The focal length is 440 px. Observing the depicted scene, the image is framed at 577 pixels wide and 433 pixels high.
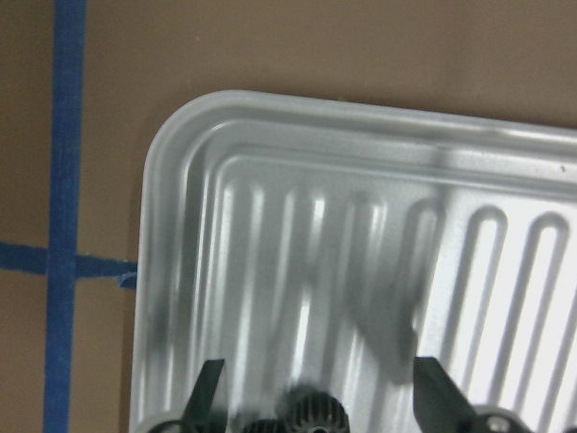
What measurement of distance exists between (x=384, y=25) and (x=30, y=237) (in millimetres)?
137

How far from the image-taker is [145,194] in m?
0.139

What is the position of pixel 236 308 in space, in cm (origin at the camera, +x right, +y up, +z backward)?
(-1.8, -3.2, -15.4)

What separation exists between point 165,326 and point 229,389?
33mm

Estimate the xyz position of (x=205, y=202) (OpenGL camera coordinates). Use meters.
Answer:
(-0.028, 0.005, -0.147)

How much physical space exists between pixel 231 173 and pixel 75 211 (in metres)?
0.056

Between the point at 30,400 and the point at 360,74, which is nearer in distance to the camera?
the point at 360,74

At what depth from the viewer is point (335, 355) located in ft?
0.513

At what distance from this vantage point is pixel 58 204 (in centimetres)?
15.0

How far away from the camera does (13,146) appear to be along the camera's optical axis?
0.480 feet

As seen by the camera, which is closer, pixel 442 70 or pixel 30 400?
pixel 442 70

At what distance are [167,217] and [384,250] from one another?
73 mm

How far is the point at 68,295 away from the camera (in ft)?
0.510

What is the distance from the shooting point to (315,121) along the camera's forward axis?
0.456 feet

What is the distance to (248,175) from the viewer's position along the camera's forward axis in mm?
145

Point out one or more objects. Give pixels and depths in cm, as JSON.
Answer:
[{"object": "bearing gear", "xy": [313, 426], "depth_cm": 14.9}, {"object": "ribbed silver tray", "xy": [265, 230], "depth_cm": 14.9}]

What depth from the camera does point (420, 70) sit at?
13.9cm
